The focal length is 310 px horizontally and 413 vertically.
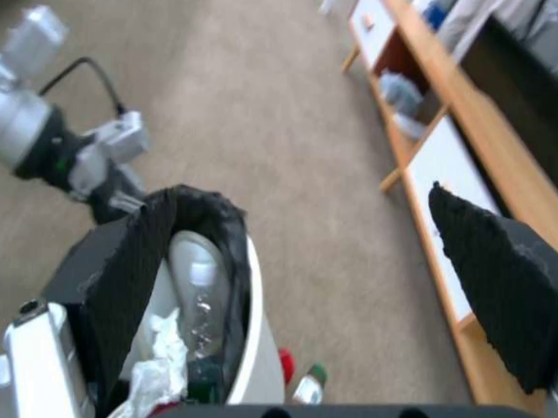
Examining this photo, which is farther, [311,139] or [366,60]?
[366,60]

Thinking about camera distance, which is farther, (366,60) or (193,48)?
(366,60)

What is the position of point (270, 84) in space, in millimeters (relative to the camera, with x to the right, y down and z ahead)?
(-40, -402, 1344)

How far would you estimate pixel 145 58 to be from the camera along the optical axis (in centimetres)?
104.7

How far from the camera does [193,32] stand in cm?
128.6

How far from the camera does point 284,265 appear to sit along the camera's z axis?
85.4 cm

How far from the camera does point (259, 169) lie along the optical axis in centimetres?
101.6

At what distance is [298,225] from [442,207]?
2.788 feet

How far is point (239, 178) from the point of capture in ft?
3.12

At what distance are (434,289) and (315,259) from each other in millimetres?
483

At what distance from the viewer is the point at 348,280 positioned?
939 millimetres

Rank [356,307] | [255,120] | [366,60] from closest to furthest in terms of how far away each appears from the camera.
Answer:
[356,307] → [255,120] → [366,60]

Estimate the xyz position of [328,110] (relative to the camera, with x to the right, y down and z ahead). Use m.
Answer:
(0.229, -0.346, 1.460)

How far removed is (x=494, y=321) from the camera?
0.296 ft

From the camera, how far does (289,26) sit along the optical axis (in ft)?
5.94

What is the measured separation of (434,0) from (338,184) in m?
2.65

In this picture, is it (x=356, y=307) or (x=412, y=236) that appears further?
(x=412, y=236)

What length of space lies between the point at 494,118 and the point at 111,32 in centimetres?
133.8

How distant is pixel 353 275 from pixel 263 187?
1.128ft

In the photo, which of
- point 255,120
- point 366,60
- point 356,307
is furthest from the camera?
point 366,60

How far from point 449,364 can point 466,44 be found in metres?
1.44

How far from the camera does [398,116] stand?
1287 mm

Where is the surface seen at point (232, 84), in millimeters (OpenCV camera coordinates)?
(-182, -361, 1206)
